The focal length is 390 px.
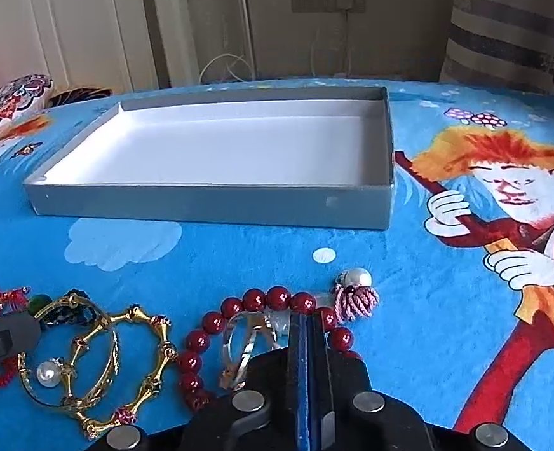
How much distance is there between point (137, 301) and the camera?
212 mm

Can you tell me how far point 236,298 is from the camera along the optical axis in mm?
187

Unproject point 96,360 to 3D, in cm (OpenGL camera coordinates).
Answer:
(-9.5, -7.0, -18.2)

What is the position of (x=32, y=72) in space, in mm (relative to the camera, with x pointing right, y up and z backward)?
(-808, 495, -1031)

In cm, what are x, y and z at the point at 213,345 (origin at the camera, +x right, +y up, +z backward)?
(-3.1, -5.8, -18.2)

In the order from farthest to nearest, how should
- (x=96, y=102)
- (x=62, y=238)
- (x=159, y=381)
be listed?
(x=96, y=102) → (x=62, y=238) → (x=159, y=381)

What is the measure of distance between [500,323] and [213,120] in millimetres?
323

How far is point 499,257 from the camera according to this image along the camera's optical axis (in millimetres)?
202

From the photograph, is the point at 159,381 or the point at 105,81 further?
the point at 105,81

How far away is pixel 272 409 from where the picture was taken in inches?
3.06

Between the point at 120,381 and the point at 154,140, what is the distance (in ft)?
0.849

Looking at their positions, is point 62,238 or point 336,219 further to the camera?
point 62,238

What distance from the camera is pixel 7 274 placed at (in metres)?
0.244

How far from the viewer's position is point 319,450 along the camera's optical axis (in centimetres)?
6.7

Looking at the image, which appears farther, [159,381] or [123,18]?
[123,18]

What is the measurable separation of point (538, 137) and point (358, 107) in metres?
0.179

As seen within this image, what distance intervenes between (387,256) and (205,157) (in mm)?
183

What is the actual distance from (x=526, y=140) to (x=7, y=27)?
140.3 centimetres

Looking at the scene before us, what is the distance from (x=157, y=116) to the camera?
401 millimetres

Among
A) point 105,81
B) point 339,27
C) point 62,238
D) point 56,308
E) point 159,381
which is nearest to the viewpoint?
point 159,381

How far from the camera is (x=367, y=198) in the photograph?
218 mm

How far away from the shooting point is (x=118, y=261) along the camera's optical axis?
0.789 ft

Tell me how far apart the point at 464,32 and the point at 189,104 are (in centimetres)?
47.0
